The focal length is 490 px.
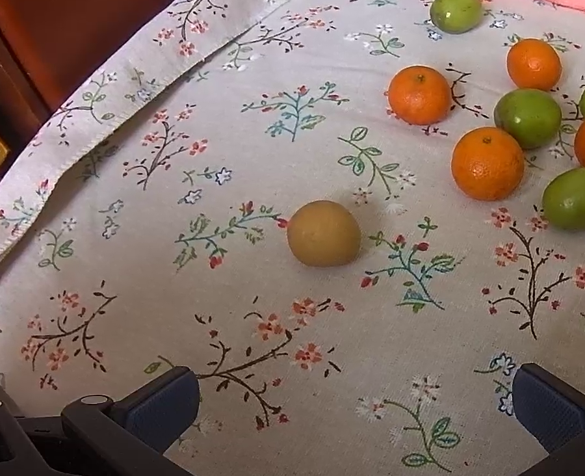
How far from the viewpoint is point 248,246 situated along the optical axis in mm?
222

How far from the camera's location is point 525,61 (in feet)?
0.743

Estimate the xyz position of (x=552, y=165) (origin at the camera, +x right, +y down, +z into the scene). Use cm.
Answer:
(12.9, -3.8, 21.6)

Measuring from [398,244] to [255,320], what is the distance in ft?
0.230

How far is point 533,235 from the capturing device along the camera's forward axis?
0.198 meters

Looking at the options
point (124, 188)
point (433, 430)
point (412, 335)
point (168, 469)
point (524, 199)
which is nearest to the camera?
point (168, 469)

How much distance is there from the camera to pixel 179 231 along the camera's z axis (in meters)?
0.236

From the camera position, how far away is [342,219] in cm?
19.5

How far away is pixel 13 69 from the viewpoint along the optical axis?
0.262 metres

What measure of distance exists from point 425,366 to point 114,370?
132 mm

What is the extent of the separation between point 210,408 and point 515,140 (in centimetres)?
17.4

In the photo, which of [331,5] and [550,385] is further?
[331,5]

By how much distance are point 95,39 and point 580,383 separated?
0.339 meters

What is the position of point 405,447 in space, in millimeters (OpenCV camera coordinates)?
(40, 77, 164)

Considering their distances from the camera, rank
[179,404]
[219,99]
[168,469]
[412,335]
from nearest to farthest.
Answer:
[168,469]
[179,404]
[412,335]
[219,99]

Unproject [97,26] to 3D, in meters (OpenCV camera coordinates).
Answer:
(-0.135, -0.141, 0.288)

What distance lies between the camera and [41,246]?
0.821ft

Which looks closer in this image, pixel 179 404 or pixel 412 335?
pixel 179 404

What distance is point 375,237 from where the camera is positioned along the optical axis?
214mm

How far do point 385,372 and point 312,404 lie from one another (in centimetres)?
3.1

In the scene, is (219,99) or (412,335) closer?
(412,335)

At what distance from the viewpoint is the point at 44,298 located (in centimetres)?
22.8

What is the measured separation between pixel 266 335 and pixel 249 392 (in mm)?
25
